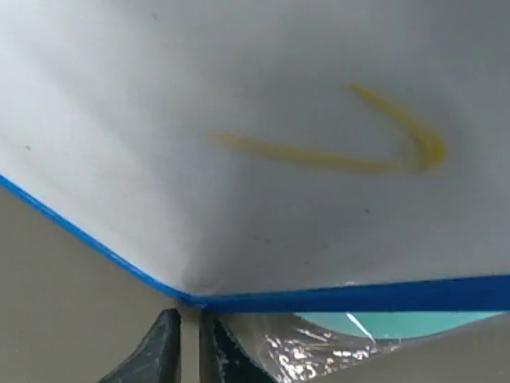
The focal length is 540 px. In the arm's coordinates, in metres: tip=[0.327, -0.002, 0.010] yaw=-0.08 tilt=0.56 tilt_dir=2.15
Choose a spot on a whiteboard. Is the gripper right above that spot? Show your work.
Whiteboard: pixel (249, 49)
Going straight down, the gripper lands at: (197, 314)
Error right in the picture ≈ 0.013 m
Error up in the picture ≈ 0.071 m
Picture right, in the arm's axes = (cos(yaw), sin(yaw)) = (cos(-0.08), sin(-0.08)) = (0.997, -0.080)
Picture up, in the arm's axes = (-sin(yaw), cos(yaw)) = (0.080, 0.997)
Move = error right · picture right + error up · picture up = 0.013 · (0.997, -0.080) + 0.071 · (0.080, 0.997) = (0.019, 0.070) m
Goal = tip + move = (0.327, -0.002) + (0.019, 0.070) = (0.346, 0.068) m
Distance to move = √(0.019² + 0.070²) = 0.073 m
Lined up (within 0.02 m)? 0.073 ≥ 0.02, so no
